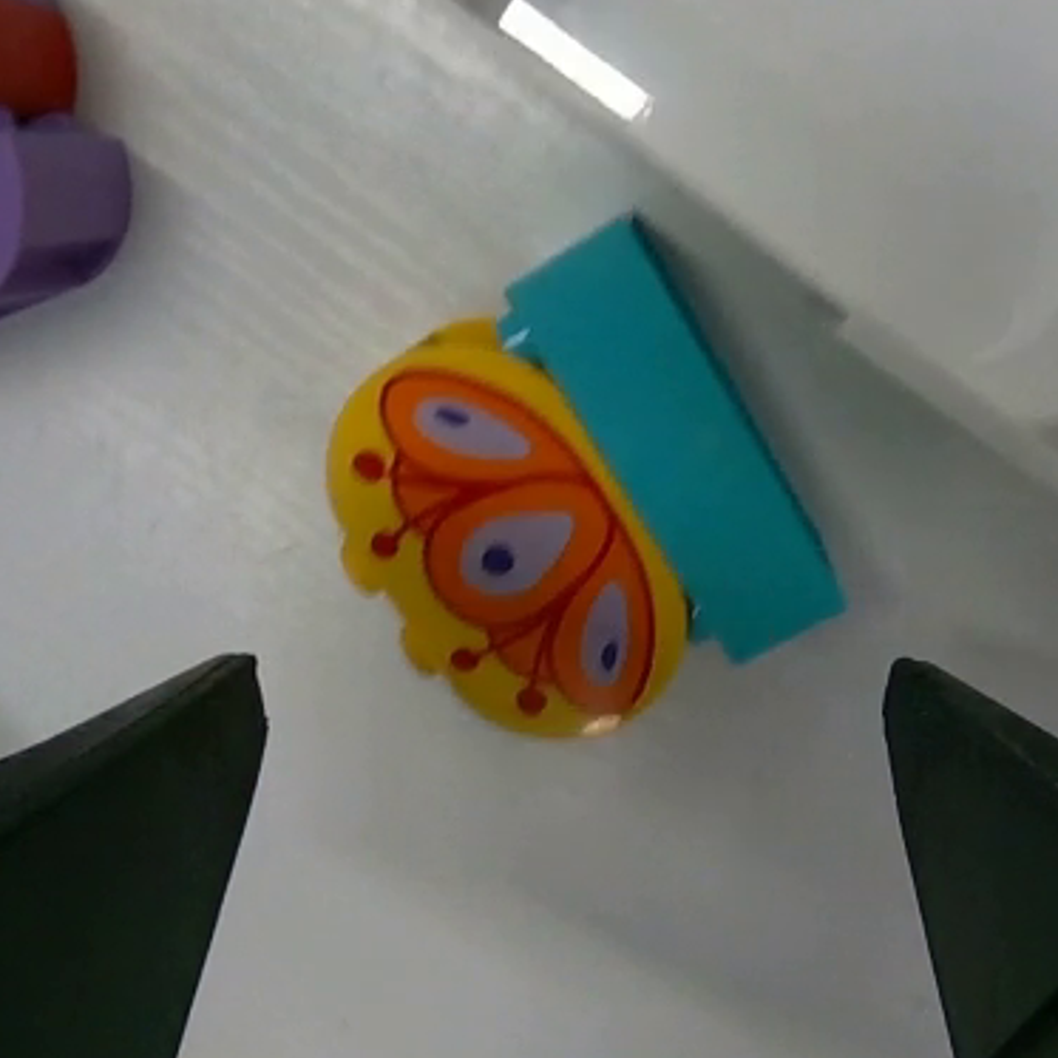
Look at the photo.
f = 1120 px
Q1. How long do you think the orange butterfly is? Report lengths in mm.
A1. 61

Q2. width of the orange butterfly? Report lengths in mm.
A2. 37

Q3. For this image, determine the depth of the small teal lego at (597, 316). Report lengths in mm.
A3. 148

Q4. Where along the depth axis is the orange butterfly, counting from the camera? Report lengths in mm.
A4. 157

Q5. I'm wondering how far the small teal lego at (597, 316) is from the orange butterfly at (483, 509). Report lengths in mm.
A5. 31

